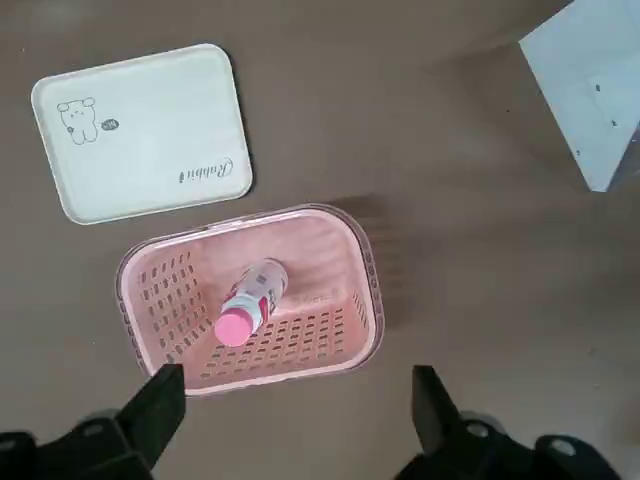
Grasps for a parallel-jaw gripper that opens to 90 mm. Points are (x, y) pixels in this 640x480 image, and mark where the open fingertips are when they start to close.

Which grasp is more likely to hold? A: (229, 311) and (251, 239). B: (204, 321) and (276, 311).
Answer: B

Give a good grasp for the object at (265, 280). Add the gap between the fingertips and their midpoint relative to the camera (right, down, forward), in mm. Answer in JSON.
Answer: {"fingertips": [[218, 300], [264, 331]], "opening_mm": 63, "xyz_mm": [-91, 80, 440]}

